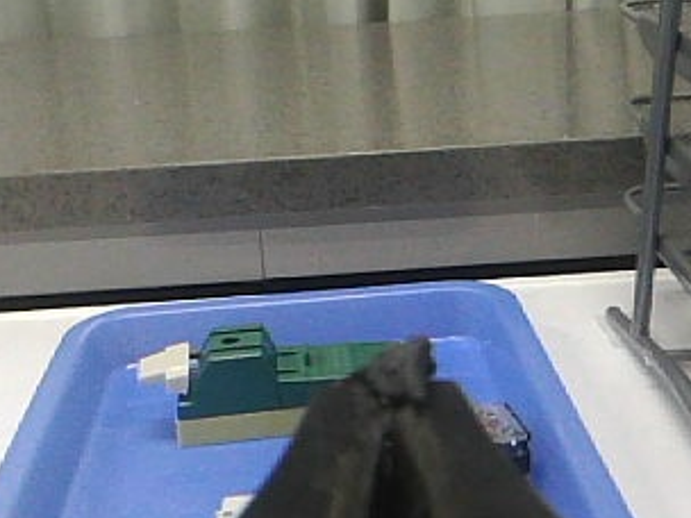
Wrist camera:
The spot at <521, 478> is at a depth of 4in.
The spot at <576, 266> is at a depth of 30in.
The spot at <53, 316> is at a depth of 29in.
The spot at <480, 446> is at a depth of 4in.
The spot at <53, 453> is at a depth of 21in.
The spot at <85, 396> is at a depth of 23in.
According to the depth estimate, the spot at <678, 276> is 22in from the camera.
